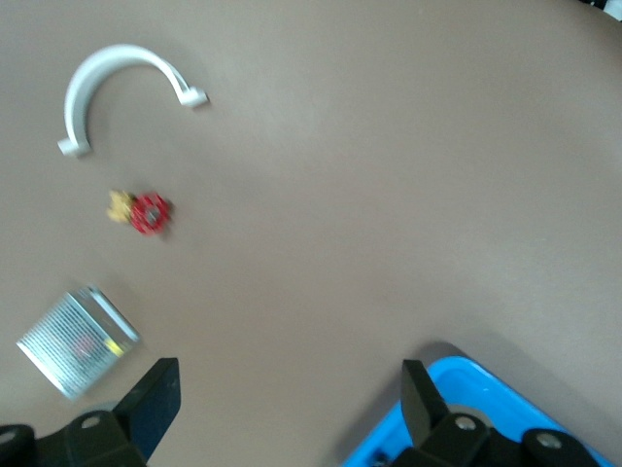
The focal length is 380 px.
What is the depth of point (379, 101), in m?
0.445
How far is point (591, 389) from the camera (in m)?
0.448
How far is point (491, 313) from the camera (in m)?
0.453
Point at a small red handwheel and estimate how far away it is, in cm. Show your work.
Pixel: (150, 209)
Opposite edges: (150, 193), (150, 234)
Size in the image = 234 - 193 = 41 px
Actual size ≈ 5.1 cm
Distance = focal length * actual size / size in the image = 380 * 5.1 / 41 = 47.3 cm
